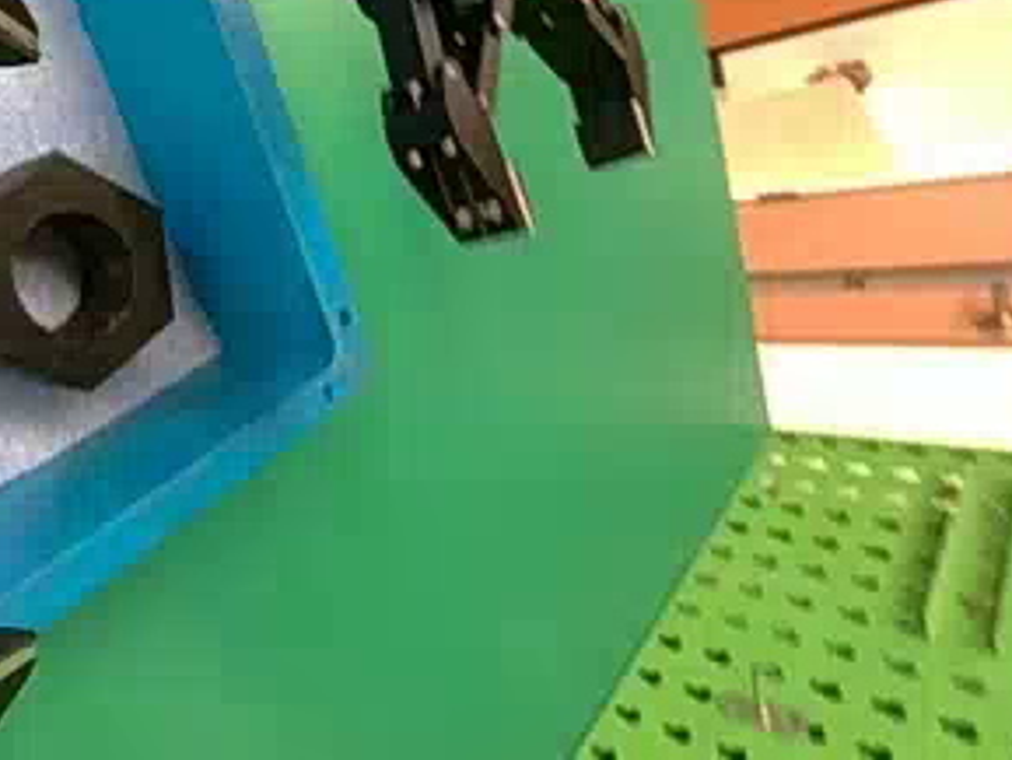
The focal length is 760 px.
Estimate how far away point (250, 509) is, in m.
0.436
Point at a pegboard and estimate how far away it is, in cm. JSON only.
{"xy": [905, 614], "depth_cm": 73.1}
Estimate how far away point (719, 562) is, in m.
0.867
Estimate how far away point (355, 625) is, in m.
0.495
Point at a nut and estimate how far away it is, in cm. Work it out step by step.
Pixel: (50, 197)
Edge pixels: (31, 161), (58, 384)
Apparent size = sqrt((58 - 31)^2 + (384 - 161)^2) = 225 px
True size: about 8.9 cm
Distance = focal length * true size / apparent size = 760 * 8.9 / 225 = 30.1 cm
